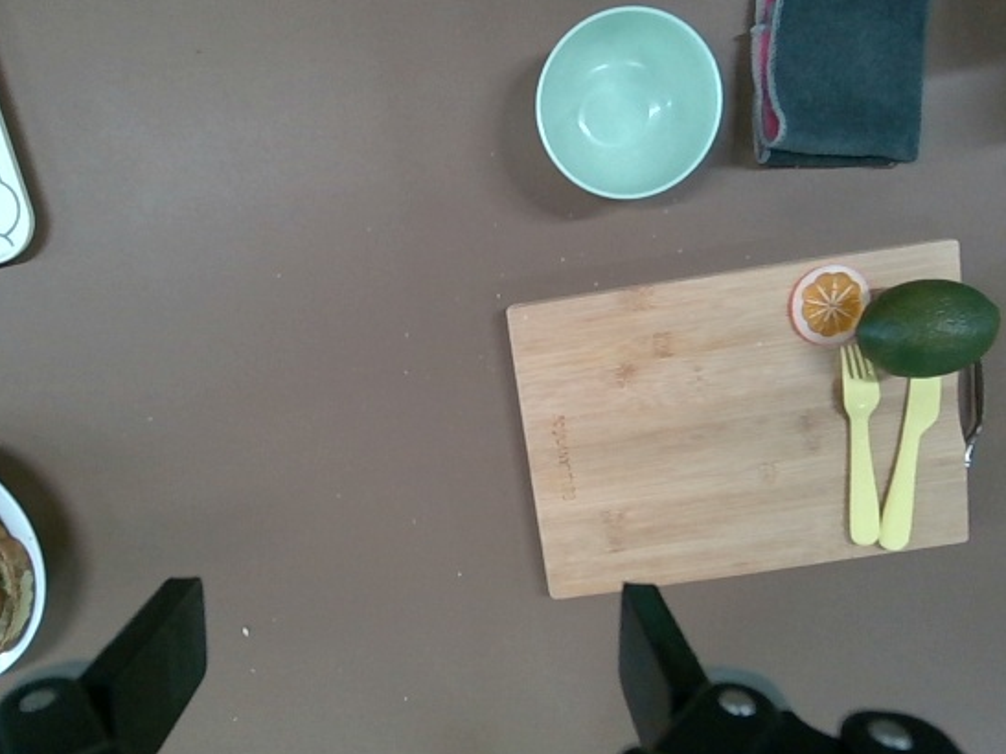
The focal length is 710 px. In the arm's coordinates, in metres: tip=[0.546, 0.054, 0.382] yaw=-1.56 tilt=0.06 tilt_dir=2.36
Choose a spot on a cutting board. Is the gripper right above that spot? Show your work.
Cutting board: at (685, 422)
Spot straight below the gripper: (468, 340)
Offset right in the picture ~ 0.163 m
Offset up in the picture ~ -0.061 m
Picture right, in the arm's axes = (cos(yaw), sin(yaw)) = (cos(-1.56), sin(-1.56)) = (0.011, -1.000)
Picture up, in the arm's axes = (-sin(yaw), cos(yaw)) = (1.000, 0.011)
Move = offset right * picture right + offset up * picture up = 0.163 * (0.011, -1.000) + (-0.061) * (1.000, 0.011) = (-0.059, -0.164) m
New position = tip + move = (0.546, 0.054) + (-0.059, -0.164) = (0.487, -0.110) m
Distance to move = sqrt((-0.059)**2 + (-0.164)**2) = 0.174 m
Lined up (within 0.02 m)? 0.174 >= 0.02, so no
